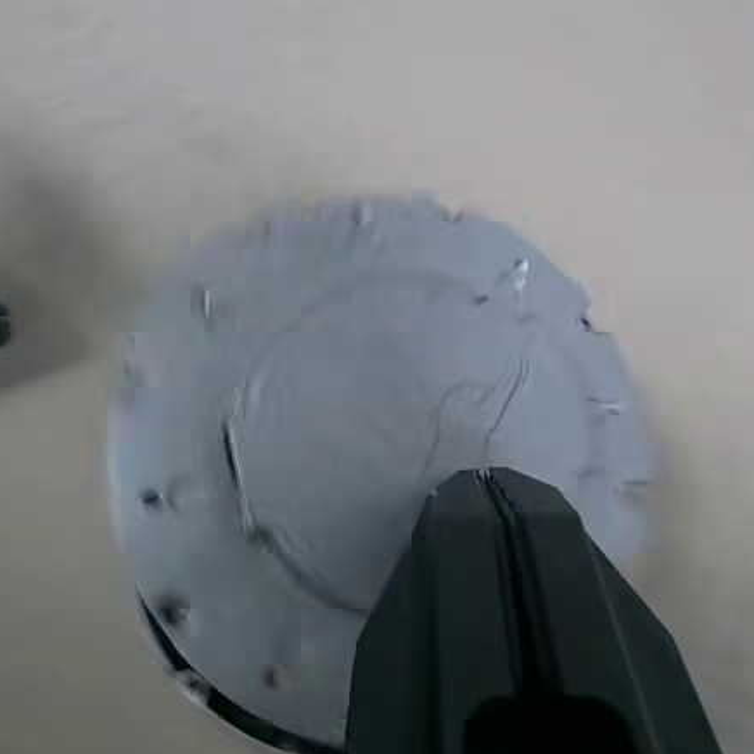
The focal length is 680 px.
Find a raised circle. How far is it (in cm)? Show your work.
Position in the image: (362, 434)
Edge pixels: (138, 593), (582, 290)
Apparent size = √((582 − 138)² + (593 − 290)²) = 538 px
Actual size ≈ 8.6 cm
Distance from the camera = focal length × actual size / apparent size = 680 × 8.6 / 538 = 10.9 cm
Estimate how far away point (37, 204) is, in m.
0.21
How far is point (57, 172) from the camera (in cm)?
21.7
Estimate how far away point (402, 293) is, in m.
0.11
